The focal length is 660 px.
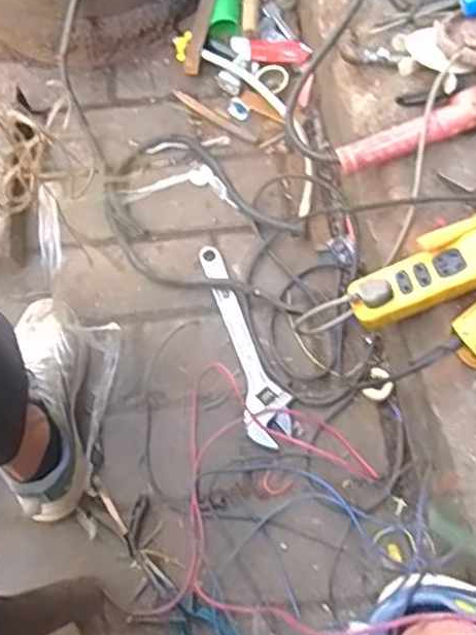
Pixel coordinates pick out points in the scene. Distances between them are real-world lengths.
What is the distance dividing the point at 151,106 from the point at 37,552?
2.243 feet

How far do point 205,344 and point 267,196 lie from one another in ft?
0.826

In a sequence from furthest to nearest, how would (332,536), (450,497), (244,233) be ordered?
(244,233), (332,536), (450,497)

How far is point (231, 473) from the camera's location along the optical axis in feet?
2.864

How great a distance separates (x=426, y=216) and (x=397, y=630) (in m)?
0.462

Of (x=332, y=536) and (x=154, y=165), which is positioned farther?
(x=154, y=165)

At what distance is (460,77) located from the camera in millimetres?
817

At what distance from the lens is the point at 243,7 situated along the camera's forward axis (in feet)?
3.518

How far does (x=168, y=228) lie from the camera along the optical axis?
994mm

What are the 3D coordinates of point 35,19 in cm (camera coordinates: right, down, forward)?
(-33.0, -48.5, 101.4)

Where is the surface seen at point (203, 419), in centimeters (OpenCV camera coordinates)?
(-4.7, 13.4, 90.1)

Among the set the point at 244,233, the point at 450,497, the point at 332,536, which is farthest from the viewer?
the point at 244,233

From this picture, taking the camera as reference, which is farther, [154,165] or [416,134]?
[154,165]

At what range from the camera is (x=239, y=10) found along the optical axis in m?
1.076

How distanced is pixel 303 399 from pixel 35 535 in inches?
14.96

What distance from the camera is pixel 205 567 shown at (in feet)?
2.725

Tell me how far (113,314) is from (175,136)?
30.8 centimetres

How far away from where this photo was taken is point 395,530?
2.794 ft

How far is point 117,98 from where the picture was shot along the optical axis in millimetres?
1073

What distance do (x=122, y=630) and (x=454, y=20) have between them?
877mm

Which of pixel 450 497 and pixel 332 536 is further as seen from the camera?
pixel 332 536

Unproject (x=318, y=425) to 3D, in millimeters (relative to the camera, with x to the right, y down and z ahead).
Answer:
(105, 139, 892)

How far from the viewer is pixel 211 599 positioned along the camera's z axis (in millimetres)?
812
